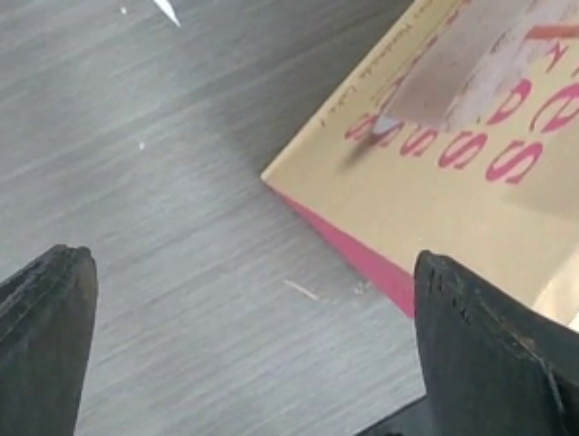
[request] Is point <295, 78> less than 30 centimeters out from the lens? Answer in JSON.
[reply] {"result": false}
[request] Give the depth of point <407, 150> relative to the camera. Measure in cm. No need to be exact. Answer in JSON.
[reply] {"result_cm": 31}
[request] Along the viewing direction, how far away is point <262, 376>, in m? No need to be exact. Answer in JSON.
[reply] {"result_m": 0.46}
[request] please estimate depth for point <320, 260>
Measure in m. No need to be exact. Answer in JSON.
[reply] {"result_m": 0.45}
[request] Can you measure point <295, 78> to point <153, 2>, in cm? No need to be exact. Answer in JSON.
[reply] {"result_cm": 9}
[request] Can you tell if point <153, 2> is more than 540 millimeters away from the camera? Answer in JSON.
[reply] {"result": false}
